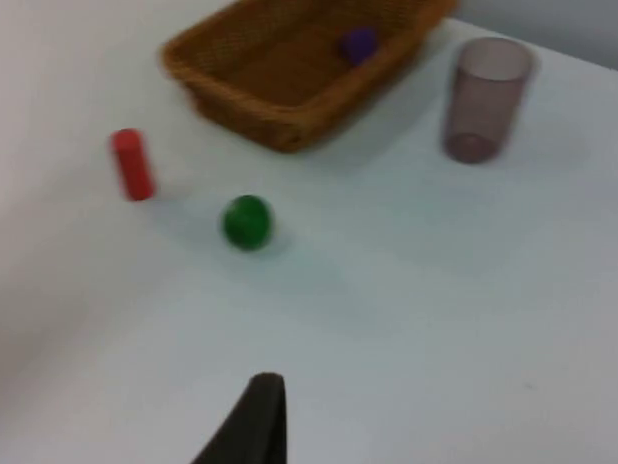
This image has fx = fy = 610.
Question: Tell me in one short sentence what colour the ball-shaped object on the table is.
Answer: The ball-shaped object is green.

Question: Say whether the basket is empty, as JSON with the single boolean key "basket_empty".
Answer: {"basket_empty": false}

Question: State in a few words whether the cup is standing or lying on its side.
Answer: Standing

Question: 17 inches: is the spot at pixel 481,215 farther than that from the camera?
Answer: Yes

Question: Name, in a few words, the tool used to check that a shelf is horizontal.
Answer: A spirit level

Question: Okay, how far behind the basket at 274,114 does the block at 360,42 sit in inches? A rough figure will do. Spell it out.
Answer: Six inches

